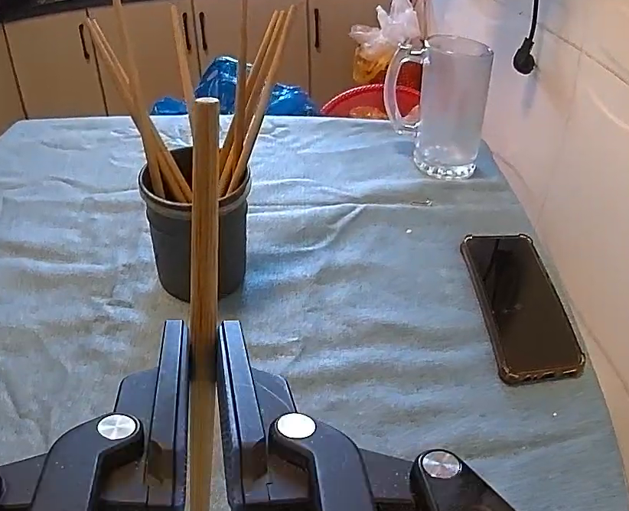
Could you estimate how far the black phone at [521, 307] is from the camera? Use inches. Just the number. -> 14.6
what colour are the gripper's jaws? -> they're black.
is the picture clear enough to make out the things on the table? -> yes, it's a bit soft and grainy but the things on the table are easy to make out.
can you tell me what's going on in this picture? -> a black gripper is holding a wooden stick over a cloth-covered table with a dark pot of sticks, a glass mug and a phone on it, and there are cabinets behind.
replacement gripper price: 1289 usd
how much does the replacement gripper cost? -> 1289 usd
